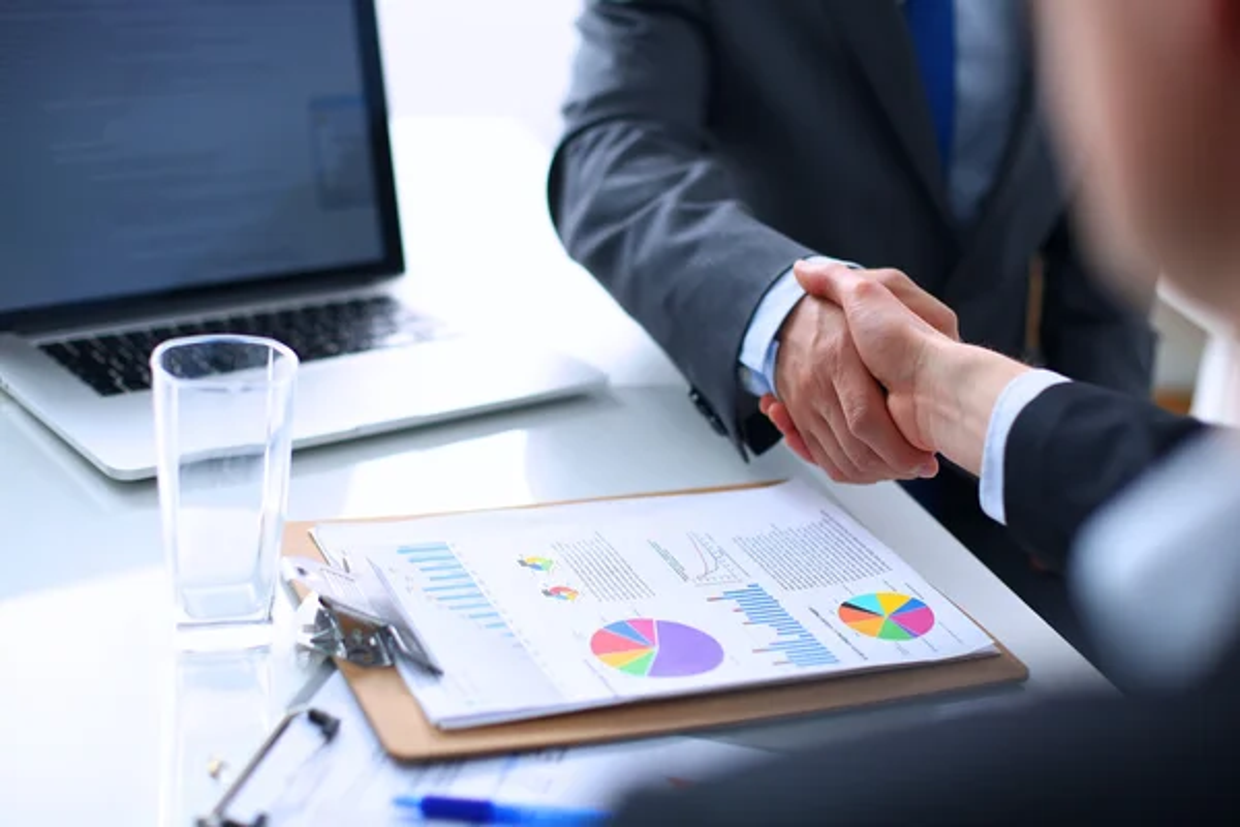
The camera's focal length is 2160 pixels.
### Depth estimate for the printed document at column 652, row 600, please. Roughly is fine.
about 97 cm

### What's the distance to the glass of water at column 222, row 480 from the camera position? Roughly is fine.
about 94 cm

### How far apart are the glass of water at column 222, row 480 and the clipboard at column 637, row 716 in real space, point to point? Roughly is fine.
about 21 cm

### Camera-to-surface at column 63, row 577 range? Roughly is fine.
about 99 cm

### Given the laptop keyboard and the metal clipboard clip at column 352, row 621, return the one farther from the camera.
the laptop keyboard

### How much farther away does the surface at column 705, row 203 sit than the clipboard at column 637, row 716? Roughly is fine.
about 36 cm

